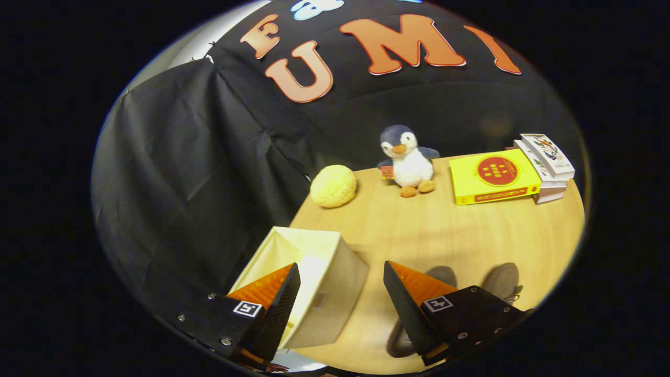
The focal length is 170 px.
Question: Is the separation between the round yellow plush ball located at (333, 186) and the camera under 20 centimeters?
a: No
b: Yes
Answer: a

Question: Is the separation between pixel (408, 113) and the camera under 20 centimeters?
a: No
b: Yes
Answer: a

Question: Is the separation between the wooden table located at (419, 230) and the camera under 20 centimeters?
a: No
b: Yes
Answer: a

Question: Is the separation between the storage box located at (319, 283) and the camera under 30 centimeters?
a: No
b: Yes
Answer: b

Question: Is the separation between the penguin toy located at (410, 162) and the camera under 60 centimeters?
a: Yes
b: No
Answer: a

Question: Is the separation between pixel (383, 195) and the camera under 80 centimeters?
a: Yes
b: No
Answer: a

Question: How far away does pixel (220, 125) sit from the point where this was shot?
a: 36 centimeters
b: 67 centimeters
c: 125 centimeters
d: 233 centimeters
Answer: b

Question: What's the 3D distance the wooden table located at (419, 230) to the storage box located at (319, 283)?
a: 16 centimeters
b: 29 centimeters
c: 9 centimeters
d: 52 centimeters
Answer: b

